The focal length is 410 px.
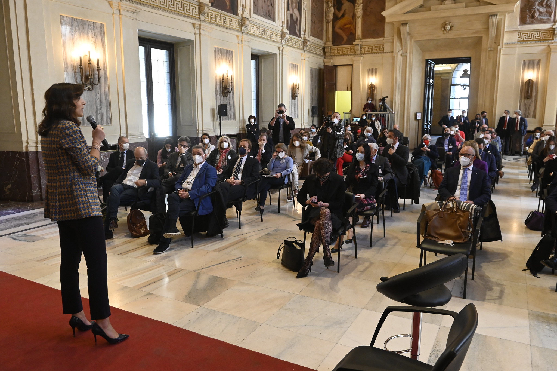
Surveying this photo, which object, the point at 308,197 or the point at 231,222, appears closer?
the point at 308,197

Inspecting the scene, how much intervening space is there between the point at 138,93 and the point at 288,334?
7.76 meters

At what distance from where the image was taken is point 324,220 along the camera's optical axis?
4621mm

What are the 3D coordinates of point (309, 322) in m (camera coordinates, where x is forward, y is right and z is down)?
(3.54, 0.27, 1.17)

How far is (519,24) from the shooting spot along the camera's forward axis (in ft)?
50.9

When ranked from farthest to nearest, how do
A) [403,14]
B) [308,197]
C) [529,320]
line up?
[403,14] > [308,197] > [529,320]

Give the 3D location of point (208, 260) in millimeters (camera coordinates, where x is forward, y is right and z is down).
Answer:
(5020, -850, 914)

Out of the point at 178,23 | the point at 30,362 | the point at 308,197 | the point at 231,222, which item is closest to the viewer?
the point at 30,362

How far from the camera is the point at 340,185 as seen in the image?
488 centimetres

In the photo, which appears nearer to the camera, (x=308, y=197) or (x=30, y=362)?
(x=30, y=362)

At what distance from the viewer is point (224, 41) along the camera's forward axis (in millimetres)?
12117

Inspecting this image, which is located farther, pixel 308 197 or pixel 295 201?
pixel 295 201

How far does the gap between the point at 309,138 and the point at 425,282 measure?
11324 millimetres

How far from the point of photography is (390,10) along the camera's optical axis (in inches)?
660

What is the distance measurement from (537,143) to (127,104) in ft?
30.3

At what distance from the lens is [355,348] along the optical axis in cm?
209

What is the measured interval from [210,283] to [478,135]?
11891 mm

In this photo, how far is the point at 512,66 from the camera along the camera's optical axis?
15.7 meters

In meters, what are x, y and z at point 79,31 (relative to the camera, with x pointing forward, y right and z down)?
(8.12, -3.90, -3.02)

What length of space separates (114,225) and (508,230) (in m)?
6.02

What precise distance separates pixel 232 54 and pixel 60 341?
1072 centimetres

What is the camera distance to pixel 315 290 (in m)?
4.20

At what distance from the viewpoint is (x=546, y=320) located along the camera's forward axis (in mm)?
3568
